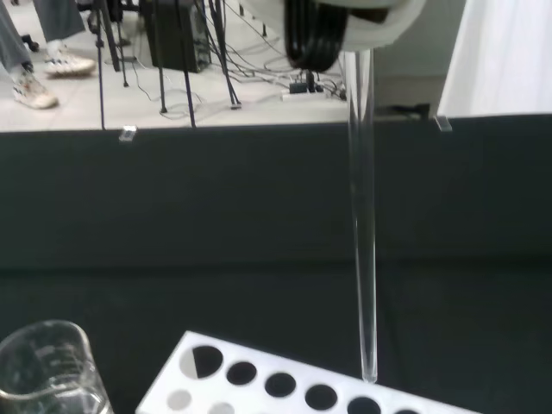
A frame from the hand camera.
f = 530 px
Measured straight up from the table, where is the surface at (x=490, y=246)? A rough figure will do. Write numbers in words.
zero millimetres

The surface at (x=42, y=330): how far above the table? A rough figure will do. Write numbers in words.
ninety-two millimetres

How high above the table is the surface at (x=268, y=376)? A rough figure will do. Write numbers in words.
eighty-eight millimetres

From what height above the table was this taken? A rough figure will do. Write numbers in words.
three hundred ninety-five millimetres

